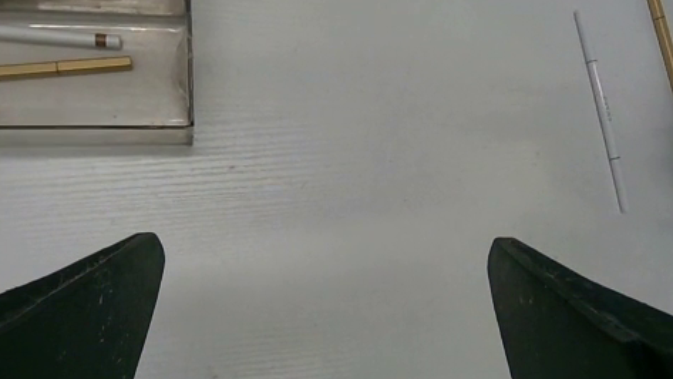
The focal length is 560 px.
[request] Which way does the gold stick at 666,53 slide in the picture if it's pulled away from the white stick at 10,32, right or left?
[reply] Right.
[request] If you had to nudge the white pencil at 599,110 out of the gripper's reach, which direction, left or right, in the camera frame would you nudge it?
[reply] Right.
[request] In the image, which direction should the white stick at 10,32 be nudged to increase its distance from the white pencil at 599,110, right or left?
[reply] Left.
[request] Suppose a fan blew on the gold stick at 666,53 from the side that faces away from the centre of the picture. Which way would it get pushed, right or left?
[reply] Left.
